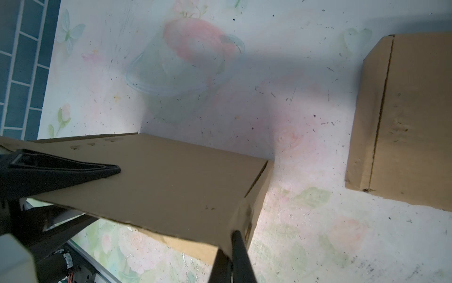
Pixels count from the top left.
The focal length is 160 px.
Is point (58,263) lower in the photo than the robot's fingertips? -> Yes
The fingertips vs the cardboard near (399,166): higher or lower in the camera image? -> Lower
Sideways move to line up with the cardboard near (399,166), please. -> Right: 181 millimetres
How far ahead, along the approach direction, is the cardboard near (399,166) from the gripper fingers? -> 79 millimetres
